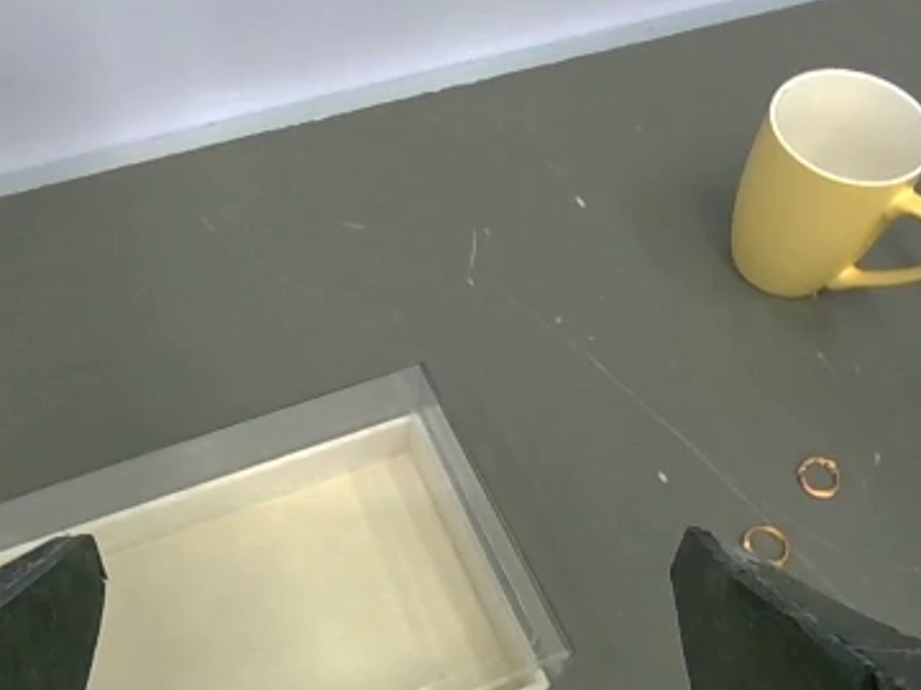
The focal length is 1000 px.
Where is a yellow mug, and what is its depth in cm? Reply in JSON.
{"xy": [842, 149], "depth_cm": 52.9}
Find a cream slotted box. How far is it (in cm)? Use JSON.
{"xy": [331, 645], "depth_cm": 40.7}
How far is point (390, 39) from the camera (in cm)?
64.1
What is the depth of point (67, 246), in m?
0.581
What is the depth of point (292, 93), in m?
0.643
